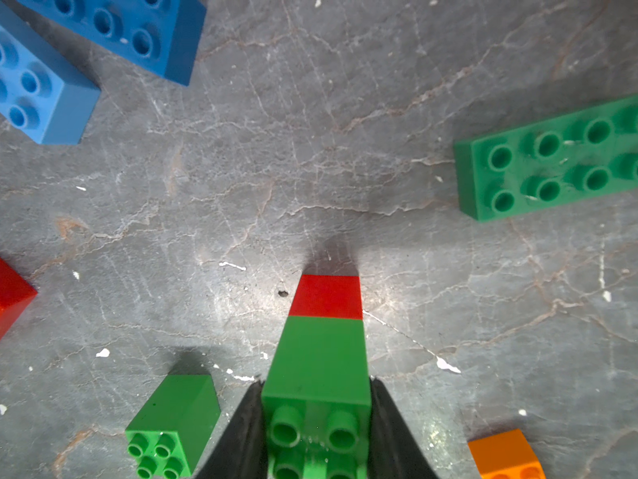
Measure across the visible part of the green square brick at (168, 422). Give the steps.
Physical size ≈ 4.3 cm
Edges: (140, 409), (207, 442)
Apparent size = √((207 − 140)² + (442 − 409)²) = 75 px
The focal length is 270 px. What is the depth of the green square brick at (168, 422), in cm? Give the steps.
Distance = focal length × physical size ÷ apparent size = 270 × 4.3 ÷ 75 = 15.5 cm
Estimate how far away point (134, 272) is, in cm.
16.2
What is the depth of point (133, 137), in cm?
13.8
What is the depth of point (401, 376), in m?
0.163
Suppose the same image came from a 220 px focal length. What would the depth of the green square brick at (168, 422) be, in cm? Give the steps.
Distance = focal length × physical size ÷ apparent size = 220 × 4.3 ÷ 75 = 12.6 cm
